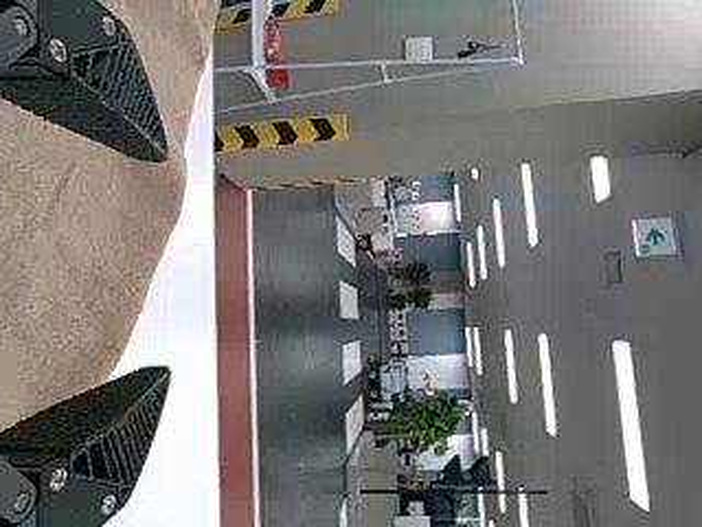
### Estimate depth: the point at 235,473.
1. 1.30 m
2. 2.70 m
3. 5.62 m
2

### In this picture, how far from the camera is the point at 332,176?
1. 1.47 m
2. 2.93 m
2

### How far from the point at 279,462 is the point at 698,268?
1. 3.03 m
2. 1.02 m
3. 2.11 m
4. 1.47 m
1

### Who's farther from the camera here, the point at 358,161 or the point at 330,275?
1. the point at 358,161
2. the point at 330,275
2

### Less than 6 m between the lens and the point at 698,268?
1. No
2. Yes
2

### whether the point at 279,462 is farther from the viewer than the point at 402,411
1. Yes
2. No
2

